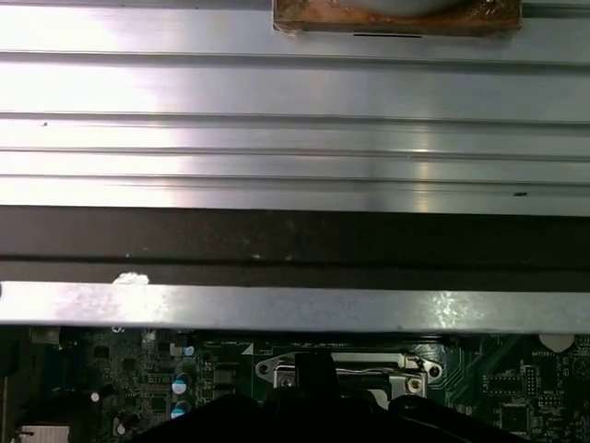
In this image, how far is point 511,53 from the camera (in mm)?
238

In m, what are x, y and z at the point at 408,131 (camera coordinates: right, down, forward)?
(0.076, -0.061, 0.238)

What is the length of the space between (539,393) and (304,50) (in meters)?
0.247

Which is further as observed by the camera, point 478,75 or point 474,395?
point 478,75

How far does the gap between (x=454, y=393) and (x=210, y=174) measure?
0.193 meters

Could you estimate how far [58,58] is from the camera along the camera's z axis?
23.5 centimetres

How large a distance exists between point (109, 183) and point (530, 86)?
282 millimetres

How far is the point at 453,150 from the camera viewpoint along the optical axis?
0.782ft

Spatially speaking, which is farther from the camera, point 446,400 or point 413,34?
point 413,34

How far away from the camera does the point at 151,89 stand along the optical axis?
23.5 centimetres

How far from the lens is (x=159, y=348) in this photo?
201mm

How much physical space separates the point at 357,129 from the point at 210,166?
3.85 inches

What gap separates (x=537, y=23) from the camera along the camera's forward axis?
0.238 m

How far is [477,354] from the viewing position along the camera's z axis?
20.3 centimetres

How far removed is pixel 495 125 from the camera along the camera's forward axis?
0.783 ft

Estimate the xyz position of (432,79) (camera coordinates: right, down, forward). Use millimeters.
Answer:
(91, -95, 238)

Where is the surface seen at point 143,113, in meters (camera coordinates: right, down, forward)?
(-0.096, -0.072, 0.234)

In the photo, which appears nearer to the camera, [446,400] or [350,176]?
[446,400]

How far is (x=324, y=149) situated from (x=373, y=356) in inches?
5.05

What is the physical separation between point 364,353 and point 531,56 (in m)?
0.220

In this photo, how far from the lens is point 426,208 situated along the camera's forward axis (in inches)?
9.32
